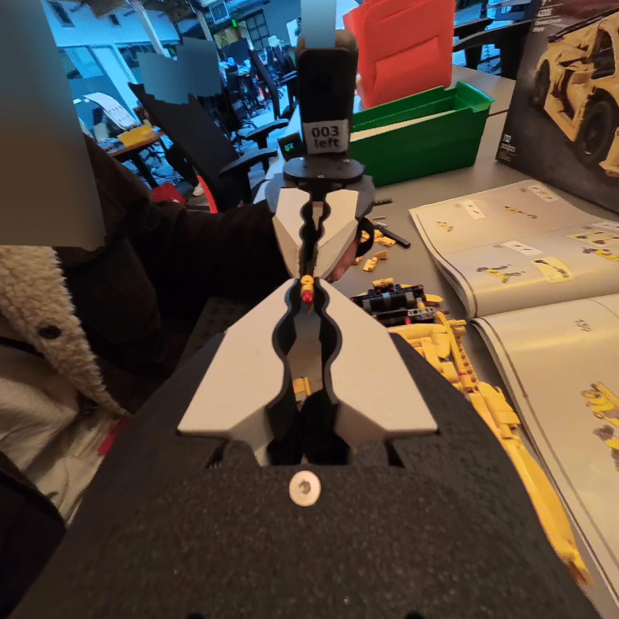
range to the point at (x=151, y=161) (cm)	409.1
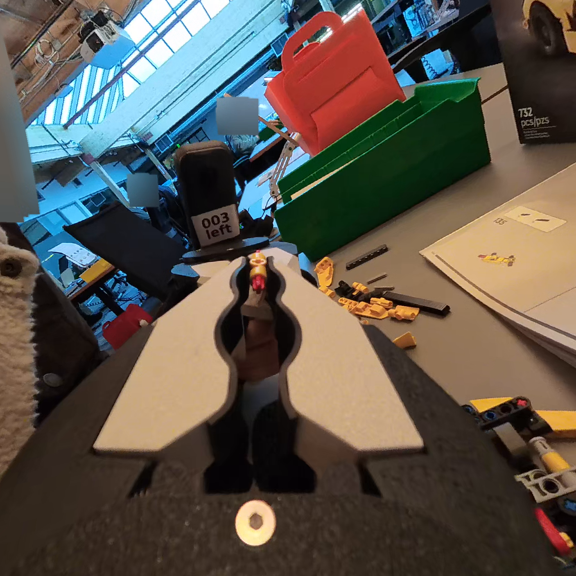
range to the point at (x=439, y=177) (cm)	45.2
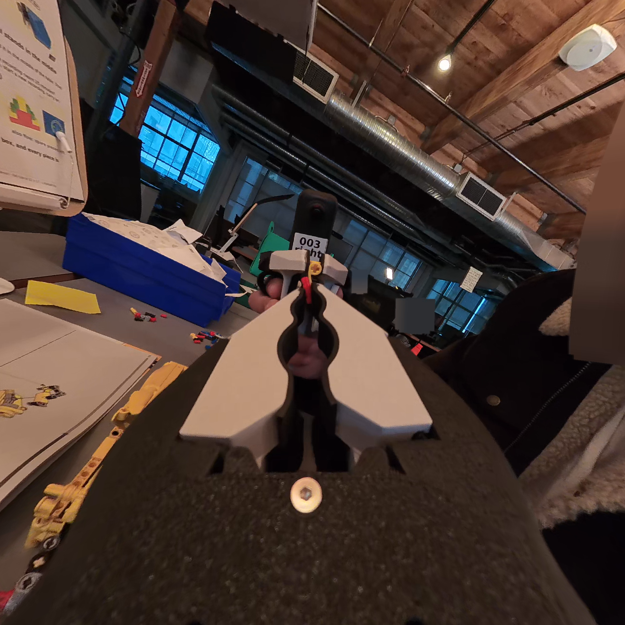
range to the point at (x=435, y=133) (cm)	357.4
